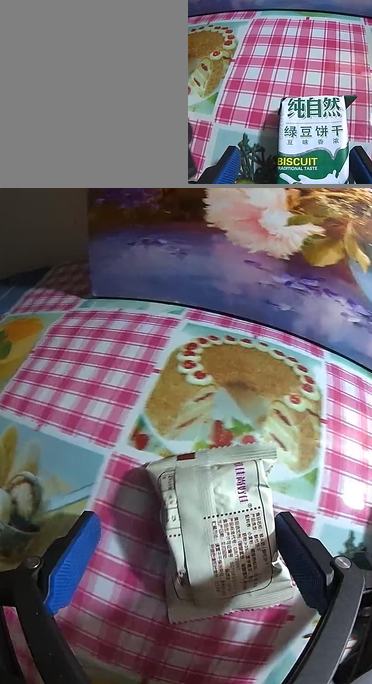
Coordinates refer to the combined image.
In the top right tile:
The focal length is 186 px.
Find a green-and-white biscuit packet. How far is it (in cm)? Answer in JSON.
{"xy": [314, 148], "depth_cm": 10.1}
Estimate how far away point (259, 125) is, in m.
0.137
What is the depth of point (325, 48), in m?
0.165
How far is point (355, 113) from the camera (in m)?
0.135
